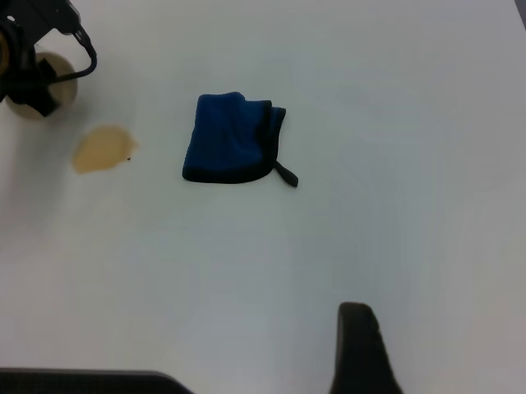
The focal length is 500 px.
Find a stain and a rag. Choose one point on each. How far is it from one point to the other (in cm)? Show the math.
Stain: at (103, 148), depth ≈ 60.2 cm
Rag: at (231, 135), depth ≈ 59.0 cm
Gap across the image ≈ 15.5 cm
Depth gap = 60.2 - 59.0 = 1.2 cm
Total distance = √(gap across the image² + depth gap²) = √(15.5² + 1.2²) = 15.5 cm
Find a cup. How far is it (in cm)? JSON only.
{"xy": [62, 91], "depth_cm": 59.8}
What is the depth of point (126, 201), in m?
0.56
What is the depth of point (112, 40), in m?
0.70
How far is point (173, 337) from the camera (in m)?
0.48
